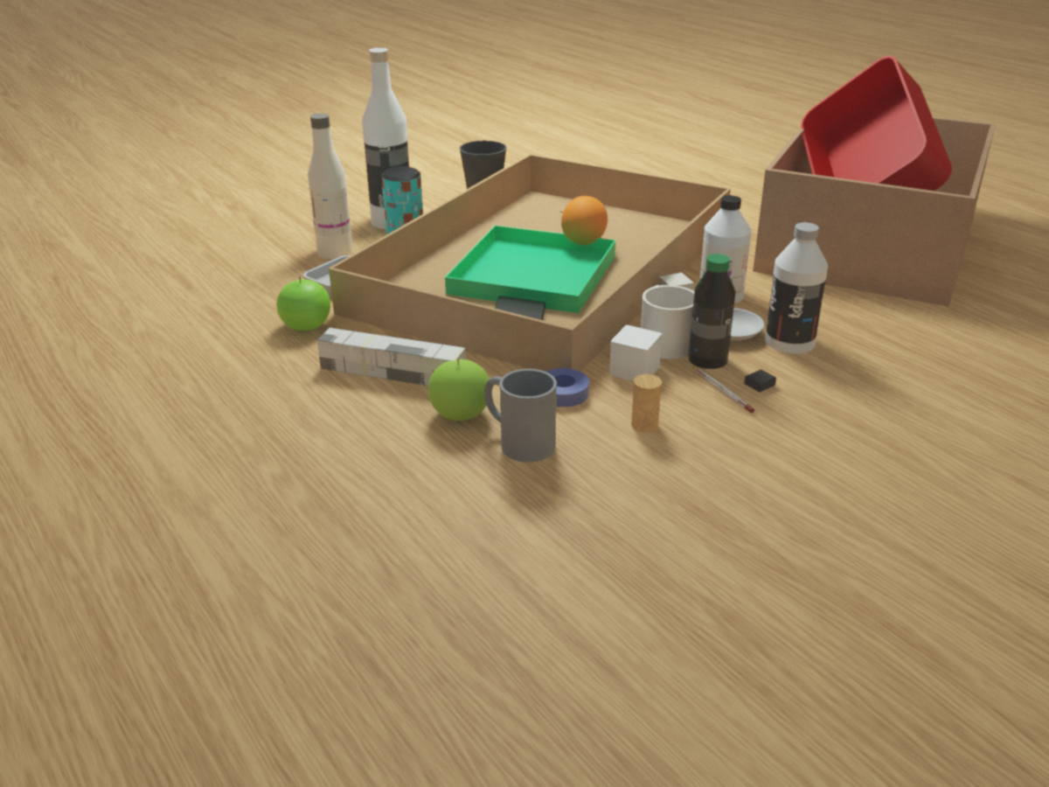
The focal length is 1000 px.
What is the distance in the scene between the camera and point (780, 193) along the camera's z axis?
60.40 inches

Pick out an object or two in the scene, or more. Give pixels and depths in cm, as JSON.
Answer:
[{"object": "bin", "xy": [877, 131], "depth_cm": 166.9}]

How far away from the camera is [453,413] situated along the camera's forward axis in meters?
1.211

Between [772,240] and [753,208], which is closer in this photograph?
[772,240]

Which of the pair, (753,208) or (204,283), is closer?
(204,283)

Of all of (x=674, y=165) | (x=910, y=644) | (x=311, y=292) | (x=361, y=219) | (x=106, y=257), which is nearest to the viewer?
(x=910, y=644)

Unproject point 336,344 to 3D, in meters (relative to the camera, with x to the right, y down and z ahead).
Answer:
(-0.250, -0.066, 1.326)

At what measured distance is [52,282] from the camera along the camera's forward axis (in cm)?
160.2

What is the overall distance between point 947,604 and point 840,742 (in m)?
0.217

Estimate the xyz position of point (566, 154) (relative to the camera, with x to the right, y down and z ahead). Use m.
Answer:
(0.089, -0.511, 2.135)

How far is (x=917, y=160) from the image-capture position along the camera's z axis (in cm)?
147.7

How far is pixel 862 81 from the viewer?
166.4 centimetres

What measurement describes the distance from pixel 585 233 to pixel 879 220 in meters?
0.455

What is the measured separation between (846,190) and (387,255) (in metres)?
0.705

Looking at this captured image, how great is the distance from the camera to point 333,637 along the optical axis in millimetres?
928

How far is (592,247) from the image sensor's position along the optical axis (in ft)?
5.473

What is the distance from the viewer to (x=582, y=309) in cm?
149.6

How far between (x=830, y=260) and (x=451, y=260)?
60.6 cm
